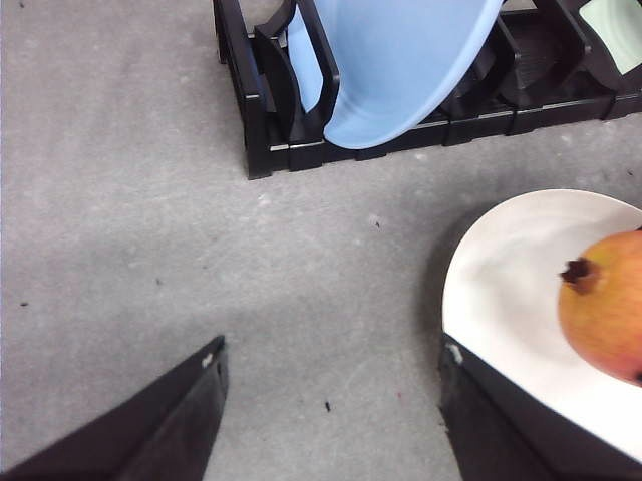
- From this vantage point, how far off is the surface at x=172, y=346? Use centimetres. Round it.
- That's 26 centimetres.
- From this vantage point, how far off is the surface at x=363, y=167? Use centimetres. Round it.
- That's 34 centimetres.
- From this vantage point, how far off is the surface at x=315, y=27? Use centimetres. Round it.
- That's 28 centimetres.
